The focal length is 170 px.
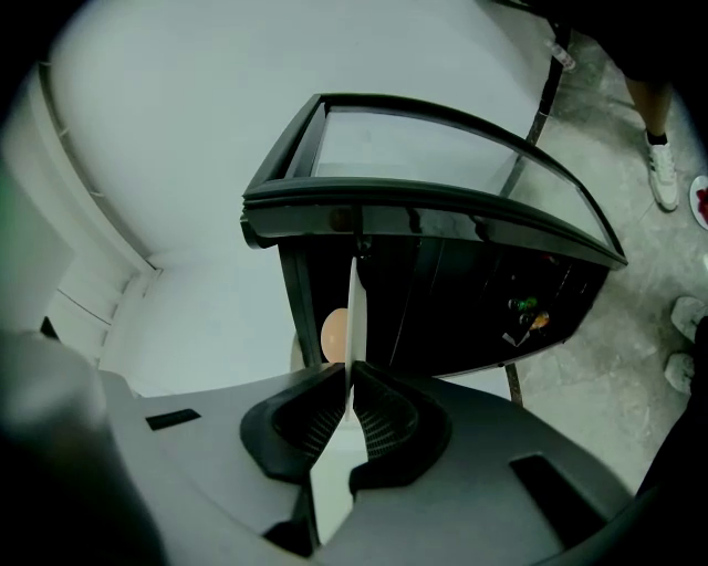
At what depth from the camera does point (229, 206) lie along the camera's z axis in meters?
0.744

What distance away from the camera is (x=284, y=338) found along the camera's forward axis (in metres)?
0.762

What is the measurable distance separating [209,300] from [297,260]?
3.554 feet

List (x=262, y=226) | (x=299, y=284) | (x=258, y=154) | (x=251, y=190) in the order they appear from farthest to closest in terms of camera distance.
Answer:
(x=258, y=154) → (x=299, y=284) → (x=262, y=226) → (x=251, y=190)

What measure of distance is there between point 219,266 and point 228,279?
0.166 m

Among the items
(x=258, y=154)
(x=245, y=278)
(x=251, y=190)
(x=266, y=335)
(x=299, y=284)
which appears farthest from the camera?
(x=245, y=278)

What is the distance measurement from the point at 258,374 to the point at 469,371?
0.847 meters

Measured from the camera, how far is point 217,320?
31.52 inches

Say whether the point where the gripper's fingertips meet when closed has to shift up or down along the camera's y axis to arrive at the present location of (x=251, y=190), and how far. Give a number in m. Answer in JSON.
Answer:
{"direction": "up", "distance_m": 0.123}

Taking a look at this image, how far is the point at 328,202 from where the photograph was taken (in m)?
0.116

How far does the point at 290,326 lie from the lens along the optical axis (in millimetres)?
787

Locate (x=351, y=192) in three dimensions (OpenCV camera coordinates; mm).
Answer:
(-2, -65, 113)

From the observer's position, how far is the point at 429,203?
128 mm

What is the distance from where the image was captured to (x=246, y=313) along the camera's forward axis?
823 mm

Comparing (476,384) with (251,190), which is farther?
(476,384)

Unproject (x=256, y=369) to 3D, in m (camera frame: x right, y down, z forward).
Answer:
(-0.470, 0.422, 0.684)

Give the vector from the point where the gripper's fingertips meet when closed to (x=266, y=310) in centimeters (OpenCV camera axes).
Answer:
(-46.4, 9.7, 72.5)

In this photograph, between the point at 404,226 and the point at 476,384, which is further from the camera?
the point at 476,384

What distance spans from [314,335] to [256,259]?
3.188 feet

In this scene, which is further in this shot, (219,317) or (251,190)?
(219,317)

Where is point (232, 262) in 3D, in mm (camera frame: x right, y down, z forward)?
(-834, -137, 1004)

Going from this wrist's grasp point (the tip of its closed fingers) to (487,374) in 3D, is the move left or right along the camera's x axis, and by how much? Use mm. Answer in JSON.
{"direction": "right", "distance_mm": 692}

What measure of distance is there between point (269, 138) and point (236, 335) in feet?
3.124

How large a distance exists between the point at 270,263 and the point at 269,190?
99.5 centimetres

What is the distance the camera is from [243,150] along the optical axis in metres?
0.535

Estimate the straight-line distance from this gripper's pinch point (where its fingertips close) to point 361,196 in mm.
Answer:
117

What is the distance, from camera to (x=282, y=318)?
2.656 ft
